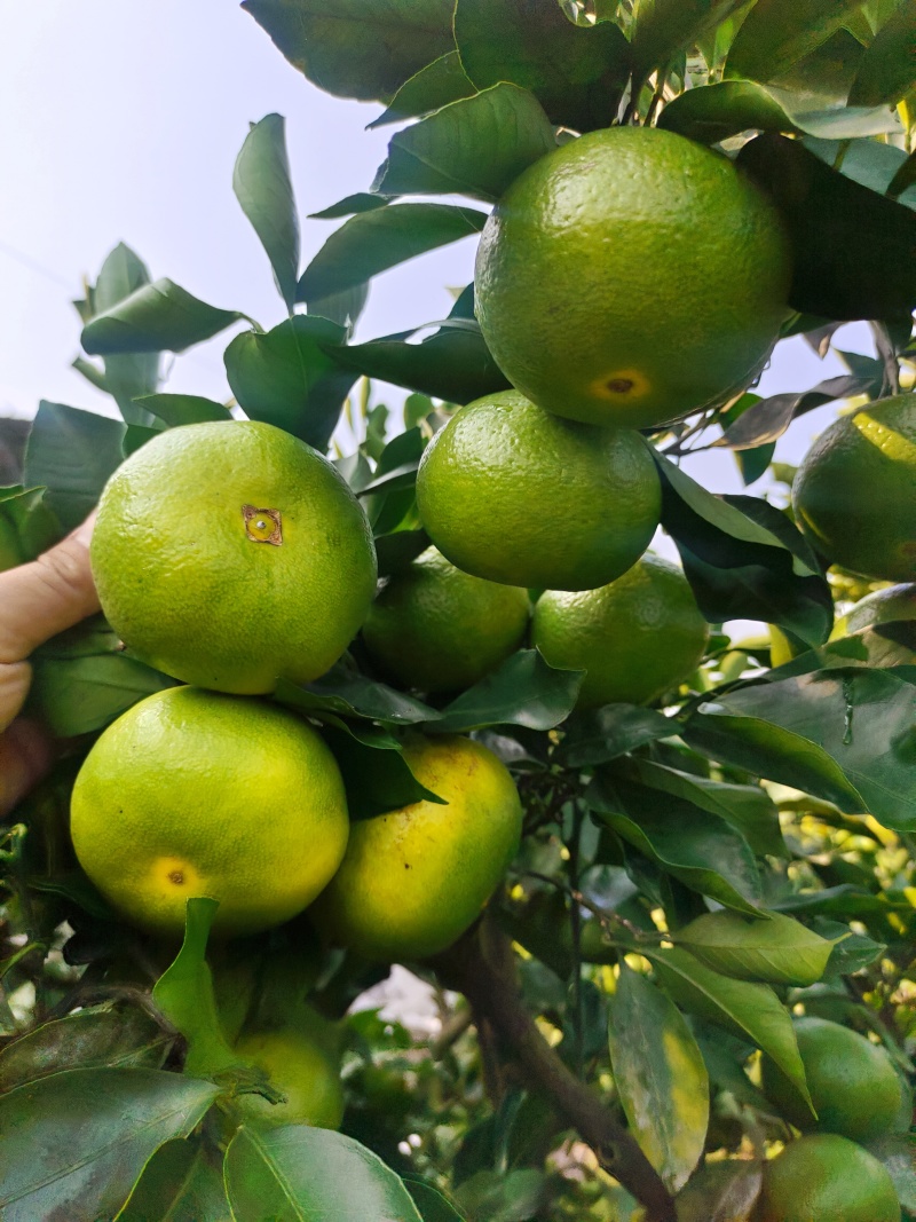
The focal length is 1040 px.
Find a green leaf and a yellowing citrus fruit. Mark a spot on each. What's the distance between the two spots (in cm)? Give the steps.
Green leaf: pixel (766, 115), depth ≈ 23.2 cm
Yellowing citrus fruit: pixel (632, 278), depth ≈ 23.5 cm
Offset across the image ≈ 4.6 cm
Depth offset = 23.5 - 23.2 = 0.3 cm
Total distance = √(offset across the image² + depth offset²) = √(4.6² + 0.3²) = 4.6 cm
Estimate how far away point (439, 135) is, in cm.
23.6
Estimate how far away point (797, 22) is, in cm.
24.1
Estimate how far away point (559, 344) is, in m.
0.247
